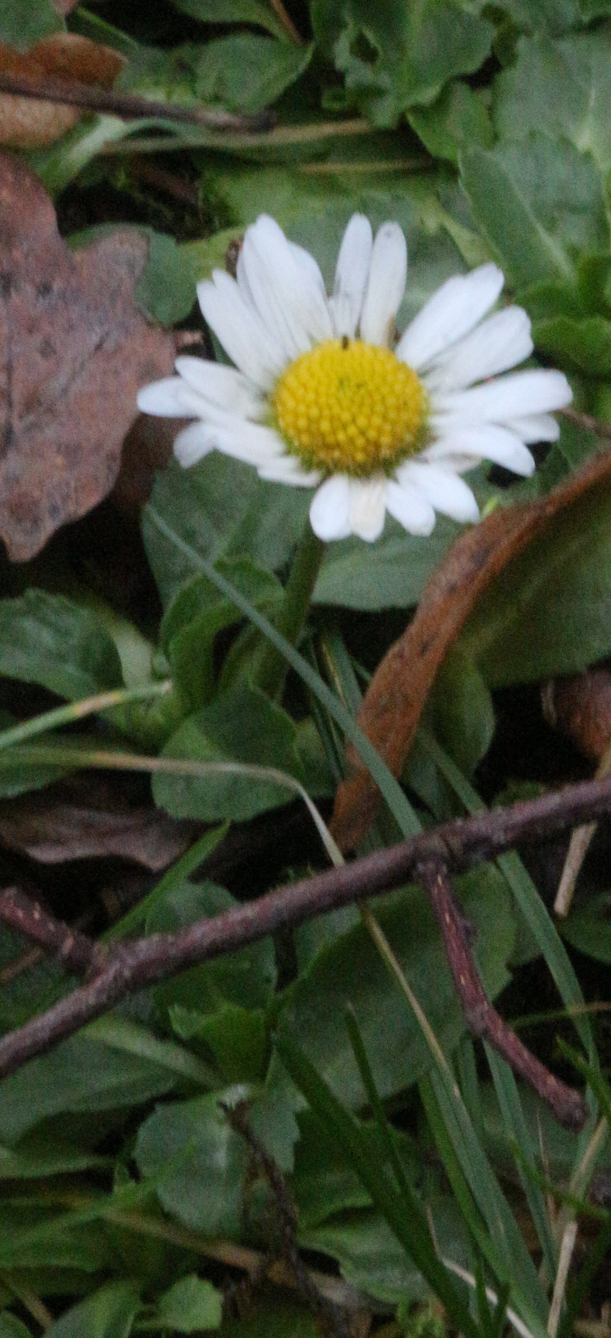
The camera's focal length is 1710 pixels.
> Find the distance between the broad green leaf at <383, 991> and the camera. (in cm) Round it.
10
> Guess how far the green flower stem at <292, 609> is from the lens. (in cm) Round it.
10
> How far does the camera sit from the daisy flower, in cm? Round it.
10
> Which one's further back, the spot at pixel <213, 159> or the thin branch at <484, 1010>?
spot at pixel <213, 159>
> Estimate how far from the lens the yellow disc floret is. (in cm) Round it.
9
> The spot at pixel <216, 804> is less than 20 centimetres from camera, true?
Yes
